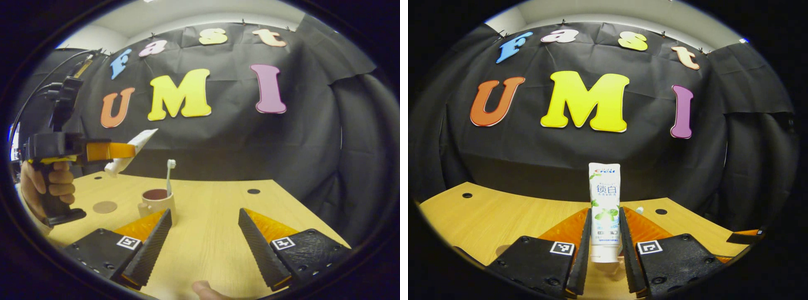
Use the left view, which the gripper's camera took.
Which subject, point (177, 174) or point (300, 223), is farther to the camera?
point (177, 174)

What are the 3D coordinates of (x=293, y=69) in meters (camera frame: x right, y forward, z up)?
(0.503, 0.466, 0.517)

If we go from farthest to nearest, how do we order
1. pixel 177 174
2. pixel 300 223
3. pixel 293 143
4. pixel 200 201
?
pixel 177 174 → pixel 293 143 → pixel 200 201 → pixel 300 223

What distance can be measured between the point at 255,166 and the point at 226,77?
52.8cm

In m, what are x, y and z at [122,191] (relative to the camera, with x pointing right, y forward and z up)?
(-0.344, 0.489, -0.202)

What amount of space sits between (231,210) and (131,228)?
1.097ft

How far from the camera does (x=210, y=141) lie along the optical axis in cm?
62.1

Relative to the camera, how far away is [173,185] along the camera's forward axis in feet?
1.976

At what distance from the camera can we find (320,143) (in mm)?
460

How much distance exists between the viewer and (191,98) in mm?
632

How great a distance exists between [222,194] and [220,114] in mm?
398

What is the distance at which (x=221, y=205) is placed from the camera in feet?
1.285

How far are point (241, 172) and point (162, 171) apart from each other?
1.337ft

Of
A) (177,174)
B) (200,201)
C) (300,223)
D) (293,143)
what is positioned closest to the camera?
(300,223)

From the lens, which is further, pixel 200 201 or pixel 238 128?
pixel 238 128

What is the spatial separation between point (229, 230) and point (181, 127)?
21.40 inches

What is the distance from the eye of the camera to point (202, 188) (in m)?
0.567

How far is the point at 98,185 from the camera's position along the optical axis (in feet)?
1.730

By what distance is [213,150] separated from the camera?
2.058 feet

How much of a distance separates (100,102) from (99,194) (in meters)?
0.803

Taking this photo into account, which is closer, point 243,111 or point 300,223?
point 300,223

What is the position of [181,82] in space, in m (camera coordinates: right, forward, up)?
(-0.104, 0.642, 0.417)

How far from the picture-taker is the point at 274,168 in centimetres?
57.2
